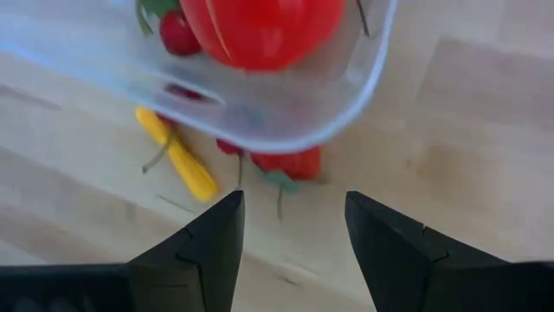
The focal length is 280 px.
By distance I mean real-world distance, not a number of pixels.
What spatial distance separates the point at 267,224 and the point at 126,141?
4.00 inches

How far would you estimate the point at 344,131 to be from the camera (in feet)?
0.451

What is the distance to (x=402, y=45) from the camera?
124mm

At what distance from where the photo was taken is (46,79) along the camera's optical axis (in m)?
0.186

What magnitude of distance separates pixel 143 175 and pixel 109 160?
0.089ft

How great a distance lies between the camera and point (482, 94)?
119 millimetres

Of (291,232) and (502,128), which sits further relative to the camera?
(291,232)

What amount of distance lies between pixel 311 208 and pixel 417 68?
84 millimetres

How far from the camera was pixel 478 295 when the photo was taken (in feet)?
0.159

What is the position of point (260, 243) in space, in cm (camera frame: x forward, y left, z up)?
(16.2, 0.8, -5.1)

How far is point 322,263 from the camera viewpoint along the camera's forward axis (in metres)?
0.153

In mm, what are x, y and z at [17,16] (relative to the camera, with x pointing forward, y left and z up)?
(183, 168, 90)

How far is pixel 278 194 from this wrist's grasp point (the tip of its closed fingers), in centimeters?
4.5

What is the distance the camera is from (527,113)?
11.6cm

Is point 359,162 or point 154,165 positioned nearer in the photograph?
point 359,162

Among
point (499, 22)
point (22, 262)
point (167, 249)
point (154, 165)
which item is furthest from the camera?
point (22, 262)

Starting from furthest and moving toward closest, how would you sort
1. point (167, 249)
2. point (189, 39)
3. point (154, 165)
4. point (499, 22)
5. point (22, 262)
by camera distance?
1. point (22, 262)
2. point (154, 165)
3. point (189, 39)
4. point (499, 22)
5. point (167, 249)

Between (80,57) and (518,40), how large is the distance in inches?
8.99

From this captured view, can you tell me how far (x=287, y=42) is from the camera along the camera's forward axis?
0.096 metres

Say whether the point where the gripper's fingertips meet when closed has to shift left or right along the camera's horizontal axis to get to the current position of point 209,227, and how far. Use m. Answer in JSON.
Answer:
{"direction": "left", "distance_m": 0.028}

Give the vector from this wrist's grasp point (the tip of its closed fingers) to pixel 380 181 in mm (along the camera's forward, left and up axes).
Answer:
(28, -40, 6)

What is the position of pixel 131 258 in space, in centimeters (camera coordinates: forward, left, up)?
(19.3, 9.9, -7.1)

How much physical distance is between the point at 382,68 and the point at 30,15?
218mm

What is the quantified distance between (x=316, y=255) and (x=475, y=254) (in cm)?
10.0

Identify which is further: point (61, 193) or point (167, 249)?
point (61, 193)

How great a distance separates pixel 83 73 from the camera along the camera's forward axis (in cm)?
17.6

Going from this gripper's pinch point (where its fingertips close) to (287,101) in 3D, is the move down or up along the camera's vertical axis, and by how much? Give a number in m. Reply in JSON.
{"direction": "up", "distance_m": 0.045}
